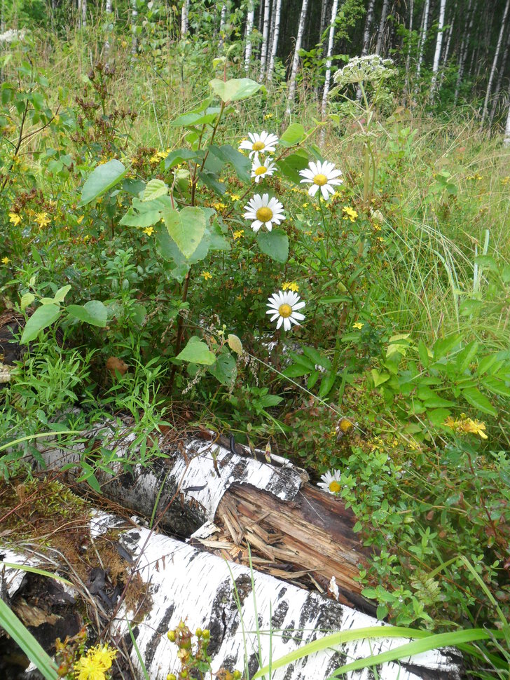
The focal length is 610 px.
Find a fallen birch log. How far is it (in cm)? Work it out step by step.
Pixel: (235, 505)
Endpoints: (47, 449), (363, 558)
Span in the image = √((363 − 47)² + (558 − 449)²) = 334 px
Physical span ≈ 43.1 cm
Depth = focal length × physical span ÷ span in the image = 610 × 43.1 ÷ 334 = 78.7 cm
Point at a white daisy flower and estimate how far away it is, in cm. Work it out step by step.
Pixel: (321, 178)
Endpoints: (299, 171), (340, 184)
Span in the image = √((340 − 299)² + (184 − 171)²) = 43 px
Physical span ≈ 6.3 cm
Depth = focal length × physical span ÷ span in the image = 610 × 6.3 ÷ 43 = 89.4 cm
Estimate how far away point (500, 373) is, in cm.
79.2
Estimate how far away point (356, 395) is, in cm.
85.9
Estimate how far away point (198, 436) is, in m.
0.845
